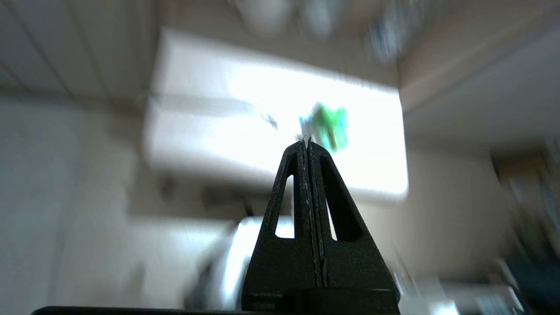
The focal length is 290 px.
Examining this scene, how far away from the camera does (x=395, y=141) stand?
1.924 feet

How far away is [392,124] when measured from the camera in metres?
0.596

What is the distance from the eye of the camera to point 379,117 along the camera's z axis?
1.939 feet
